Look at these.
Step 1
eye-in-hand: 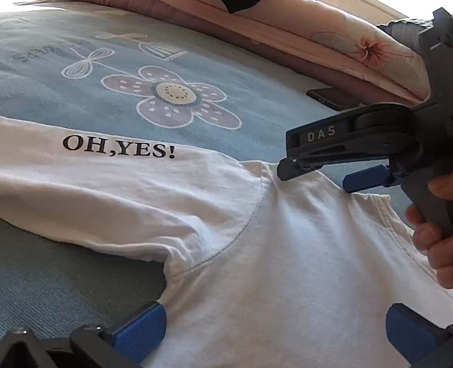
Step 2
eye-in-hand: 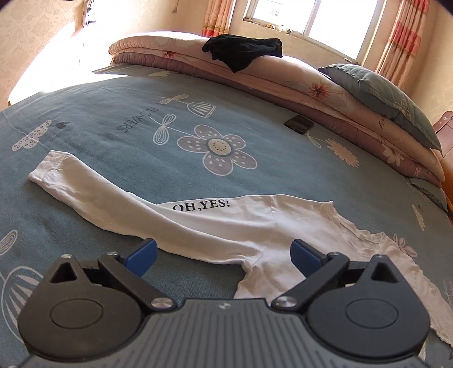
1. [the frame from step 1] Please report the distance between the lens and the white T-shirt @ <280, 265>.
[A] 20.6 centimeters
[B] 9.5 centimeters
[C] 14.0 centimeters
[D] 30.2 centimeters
A
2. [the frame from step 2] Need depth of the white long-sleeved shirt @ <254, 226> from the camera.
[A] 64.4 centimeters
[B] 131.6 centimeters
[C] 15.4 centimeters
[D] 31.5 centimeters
D
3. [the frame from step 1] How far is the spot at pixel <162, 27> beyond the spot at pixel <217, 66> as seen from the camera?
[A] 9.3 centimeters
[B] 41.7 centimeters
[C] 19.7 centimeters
C
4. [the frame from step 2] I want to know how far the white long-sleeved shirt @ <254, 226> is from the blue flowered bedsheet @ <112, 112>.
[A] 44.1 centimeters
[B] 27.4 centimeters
A
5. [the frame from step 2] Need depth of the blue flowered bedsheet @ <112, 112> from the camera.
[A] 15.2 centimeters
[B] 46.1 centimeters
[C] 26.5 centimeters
B
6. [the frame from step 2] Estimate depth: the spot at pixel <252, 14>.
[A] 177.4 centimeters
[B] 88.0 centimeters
A
